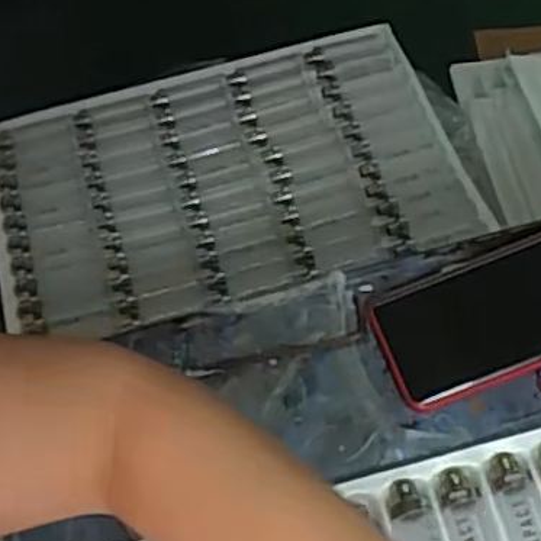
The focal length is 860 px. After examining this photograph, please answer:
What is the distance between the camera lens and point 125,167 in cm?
90.5

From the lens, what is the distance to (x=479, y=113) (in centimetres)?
98.2

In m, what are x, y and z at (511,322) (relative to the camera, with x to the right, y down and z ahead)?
(0.139, 0.030, 0.490)

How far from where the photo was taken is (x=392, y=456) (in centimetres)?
45.4

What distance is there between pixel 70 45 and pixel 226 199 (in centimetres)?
116.5

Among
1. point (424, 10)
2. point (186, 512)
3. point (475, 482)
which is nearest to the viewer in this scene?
point (186, 512)

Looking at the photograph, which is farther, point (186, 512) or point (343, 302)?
point (343, 302)

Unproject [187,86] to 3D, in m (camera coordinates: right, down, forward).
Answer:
(-0.090, -0.202, 0.966)

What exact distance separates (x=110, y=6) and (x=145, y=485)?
69.41 inches

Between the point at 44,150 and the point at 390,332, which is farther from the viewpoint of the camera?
the point at 44,150

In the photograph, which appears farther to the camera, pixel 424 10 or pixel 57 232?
pixel 424 10

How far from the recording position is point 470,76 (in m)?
0.998

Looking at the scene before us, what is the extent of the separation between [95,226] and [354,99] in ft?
1.002

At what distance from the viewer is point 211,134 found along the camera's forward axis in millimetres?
928

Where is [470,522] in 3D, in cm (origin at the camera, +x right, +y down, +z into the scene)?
(9.9, 12.5, 41.4)

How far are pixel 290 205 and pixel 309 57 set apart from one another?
0.198 meters

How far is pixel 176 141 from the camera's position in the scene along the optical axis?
0.924 metres

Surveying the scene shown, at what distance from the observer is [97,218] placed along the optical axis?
86.8cm

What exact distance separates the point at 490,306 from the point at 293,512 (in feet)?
0.734

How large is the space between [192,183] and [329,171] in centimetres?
14.2

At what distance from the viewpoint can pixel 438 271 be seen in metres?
0.513

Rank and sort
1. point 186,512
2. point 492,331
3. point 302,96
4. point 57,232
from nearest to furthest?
point 186,512 → point 492,331 → point 57,232 → point 302,96

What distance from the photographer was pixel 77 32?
6.329ft
